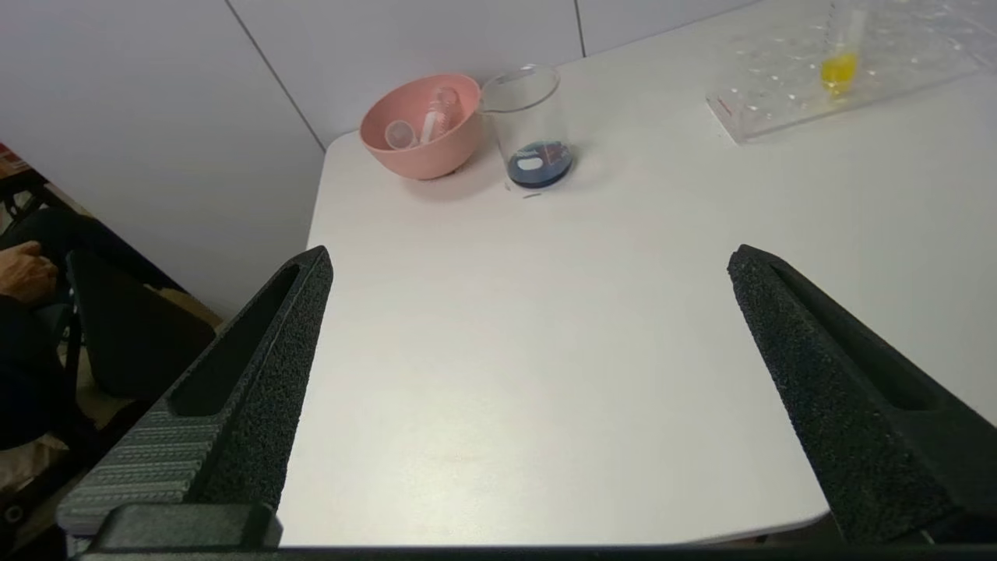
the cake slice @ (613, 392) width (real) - not in the image
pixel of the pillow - not found
the container @ (529, 125) width across - 74 millimeters
pixel of the pink bowl - (425, 155)
